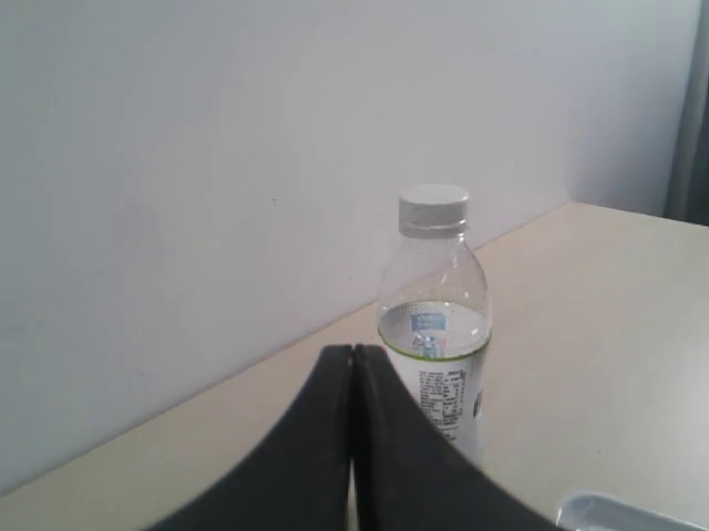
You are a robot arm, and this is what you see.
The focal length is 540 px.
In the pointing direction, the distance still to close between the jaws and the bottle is 176mm.
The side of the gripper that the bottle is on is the right.
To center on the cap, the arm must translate right.
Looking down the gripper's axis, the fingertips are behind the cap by 184mm.
